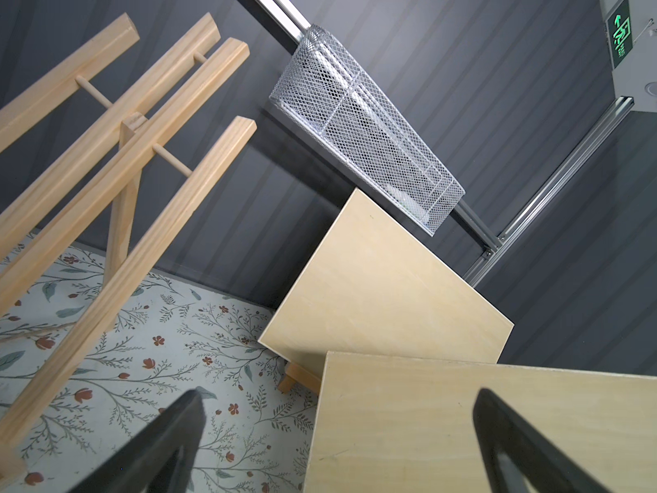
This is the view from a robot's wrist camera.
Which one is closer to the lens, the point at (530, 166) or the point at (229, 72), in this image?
The point at (229, 72)
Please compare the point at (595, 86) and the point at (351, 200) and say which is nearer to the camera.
The point at (351, 200)
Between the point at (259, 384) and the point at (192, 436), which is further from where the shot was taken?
The point at (259, 384)
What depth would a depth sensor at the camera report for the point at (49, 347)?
0.318 m
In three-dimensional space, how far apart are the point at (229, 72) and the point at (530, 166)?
0.817 m
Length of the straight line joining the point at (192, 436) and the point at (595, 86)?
1.038 m
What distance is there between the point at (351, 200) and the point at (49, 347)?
0.433 m
